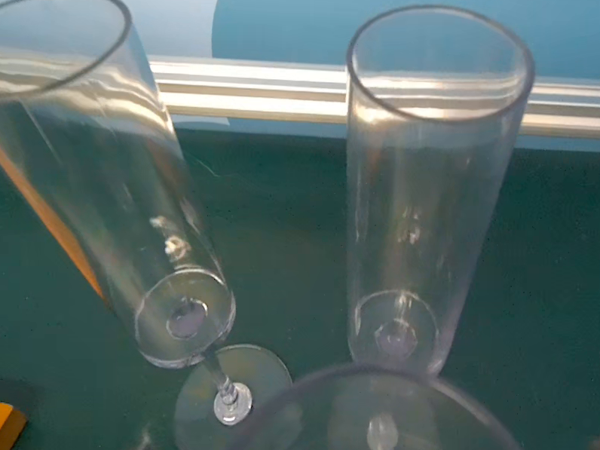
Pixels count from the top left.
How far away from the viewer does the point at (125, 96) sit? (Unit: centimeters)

14.4 cm

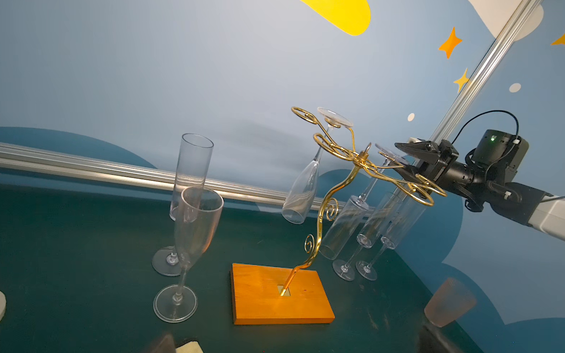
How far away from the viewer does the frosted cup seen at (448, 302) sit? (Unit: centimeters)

56.4 cm

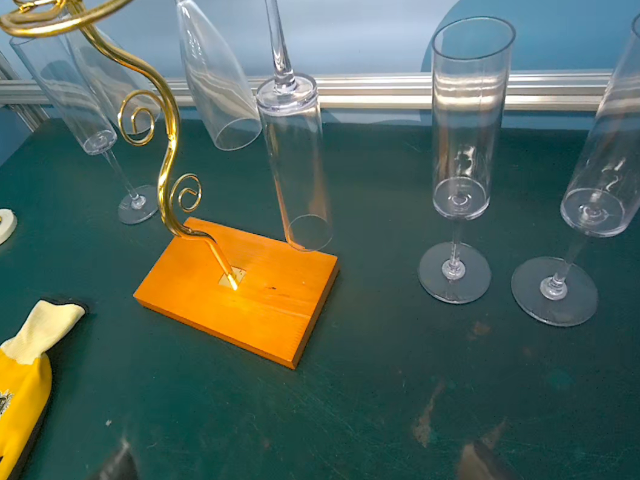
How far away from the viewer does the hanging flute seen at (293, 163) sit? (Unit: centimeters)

31.4 cm

